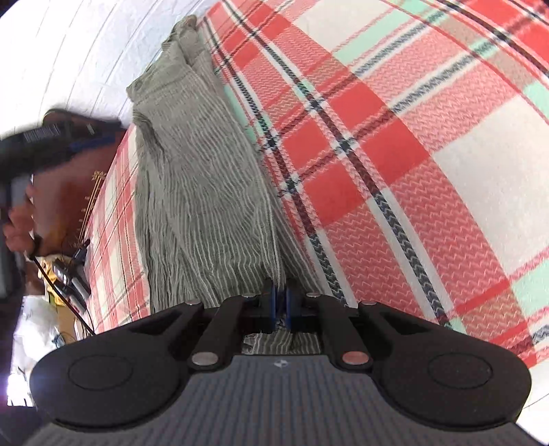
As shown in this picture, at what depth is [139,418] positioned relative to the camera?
0.036 m

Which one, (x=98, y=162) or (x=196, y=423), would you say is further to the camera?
(x=98, y=162)

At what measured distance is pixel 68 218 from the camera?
693 millimetres

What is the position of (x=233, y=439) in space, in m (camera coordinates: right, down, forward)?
(-0.008, 0.039, 0.036)

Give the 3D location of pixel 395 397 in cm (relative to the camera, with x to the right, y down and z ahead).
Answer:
(2.6, 3.6, 4.3)

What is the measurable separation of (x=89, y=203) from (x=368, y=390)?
0.902 meters

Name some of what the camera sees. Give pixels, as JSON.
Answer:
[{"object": "white sheet", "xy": [86, 51]}]

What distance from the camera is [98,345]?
0.053 m

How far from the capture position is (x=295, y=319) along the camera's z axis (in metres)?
0.090

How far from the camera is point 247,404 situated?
45mm

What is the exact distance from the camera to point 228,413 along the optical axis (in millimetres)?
42

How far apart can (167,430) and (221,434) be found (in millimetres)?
11

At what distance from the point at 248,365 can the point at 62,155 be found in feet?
2.396

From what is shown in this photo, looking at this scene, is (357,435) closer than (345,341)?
Yes

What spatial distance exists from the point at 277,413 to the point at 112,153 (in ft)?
2.321

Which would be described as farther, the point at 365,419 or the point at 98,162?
the point at 98,162

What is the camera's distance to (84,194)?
630mm

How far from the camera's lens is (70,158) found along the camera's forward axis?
19.61 inches
